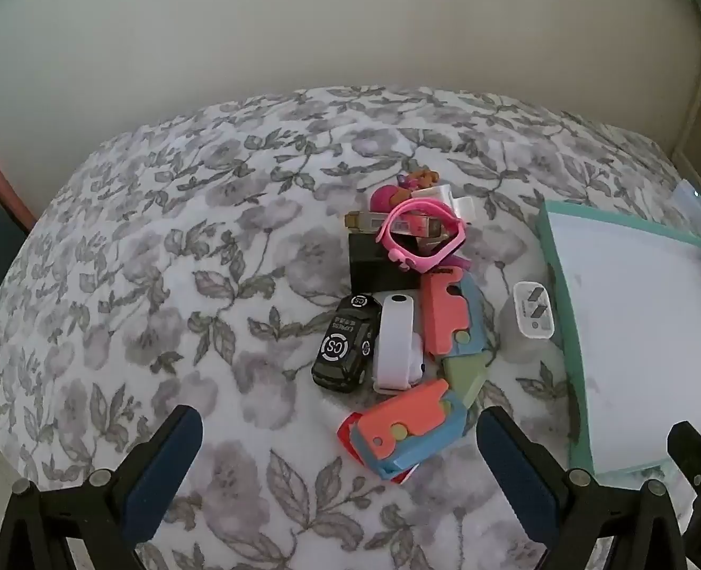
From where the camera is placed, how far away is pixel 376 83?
54.9 centimetres

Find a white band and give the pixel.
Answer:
[396,347]

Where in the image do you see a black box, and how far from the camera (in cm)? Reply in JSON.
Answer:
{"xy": [374, 268], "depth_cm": 23.1}

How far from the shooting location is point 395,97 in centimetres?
43.9

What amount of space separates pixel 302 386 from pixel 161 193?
33.6cm

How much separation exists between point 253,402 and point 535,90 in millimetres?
721

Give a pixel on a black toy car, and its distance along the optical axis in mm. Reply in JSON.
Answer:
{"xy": [345, 347], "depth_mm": 199}

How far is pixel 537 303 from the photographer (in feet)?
0.61

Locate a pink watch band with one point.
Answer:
[405, 240]

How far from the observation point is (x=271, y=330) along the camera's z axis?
0.795 feet

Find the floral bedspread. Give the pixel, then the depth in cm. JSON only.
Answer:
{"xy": [179, 279], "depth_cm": 28.2}

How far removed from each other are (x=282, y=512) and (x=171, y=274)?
0.24 metres

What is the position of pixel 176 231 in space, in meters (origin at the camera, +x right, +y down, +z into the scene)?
(-0.192, -0.064, 0.323)

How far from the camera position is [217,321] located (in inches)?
9.89

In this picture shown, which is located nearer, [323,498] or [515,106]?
[323,498]

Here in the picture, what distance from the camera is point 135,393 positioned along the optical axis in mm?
222

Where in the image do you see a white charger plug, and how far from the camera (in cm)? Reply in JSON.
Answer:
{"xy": [532, 308], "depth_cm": 18.6}

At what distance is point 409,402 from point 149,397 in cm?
20.5

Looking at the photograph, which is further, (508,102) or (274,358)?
(508,102)

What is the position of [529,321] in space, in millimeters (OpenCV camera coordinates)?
(112, 20, 182)

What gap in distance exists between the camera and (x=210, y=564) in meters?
0.14

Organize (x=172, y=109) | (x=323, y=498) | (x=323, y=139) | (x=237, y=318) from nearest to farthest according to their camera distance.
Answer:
(x=323, y=498) → (x=237, y=318) → (x=323, y=139) → (x=172, y=109)

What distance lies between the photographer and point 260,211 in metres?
0.32
